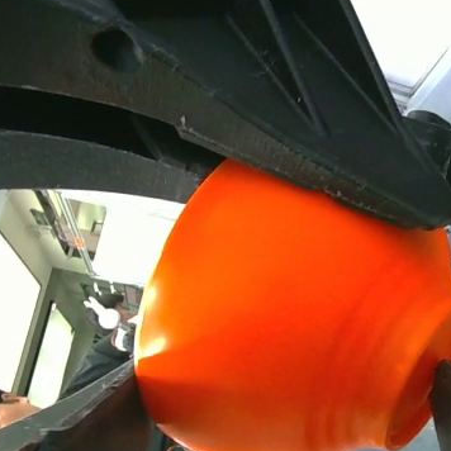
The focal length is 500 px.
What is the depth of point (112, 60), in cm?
9.8
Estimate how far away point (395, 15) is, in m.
0.683
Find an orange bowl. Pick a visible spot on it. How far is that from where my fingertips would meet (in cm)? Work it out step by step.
Where the fingertips would meet: at (294, 365), depth ≈ 14.9 cm
Orange bowl: at (302, 321), depth ≈ 11.1 cm
Forward = object depth − fingertip depth = 11.1 − 14.9 = -3.8 cm
Right of the fingertips ≈ 0.2 cm
Down from the fingertips ≈ -1.5 cm
Distance = √(forward² + right² + down²) = √((-3.8)² + 0.2² + (-1.5)²) = 4.1 cm
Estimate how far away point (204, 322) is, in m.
0.112
